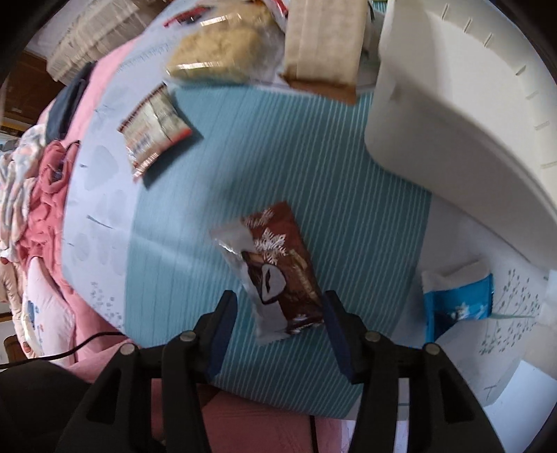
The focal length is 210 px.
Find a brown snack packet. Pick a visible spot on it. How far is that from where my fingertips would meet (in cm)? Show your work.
Where the fingertips would meet: pixel (281, 298), depth: about 12.9 cm
Brown snack packet: pixel (264, 249), depth: about 13.0 cm
Forward = object depth - fingertip depth = 13.0 - 12.9 = 0.1 cm
Right of the fingertips: about -1.0 cm
Down from the fingertips: about -3.1 cm
Total distance = sqrt(forward^2 + right^2 + down^2) = sqrt(0.1^2 + (-1.0)^2 + (-3.1)^2) = 3.3 cm
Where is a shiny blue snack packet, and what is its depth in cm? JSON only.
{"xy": [457, 296], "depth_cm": 9.4}
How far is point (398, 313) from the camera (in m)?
0.124
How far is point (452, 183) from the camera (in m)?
0.082
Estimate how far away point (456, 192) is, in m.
0.089
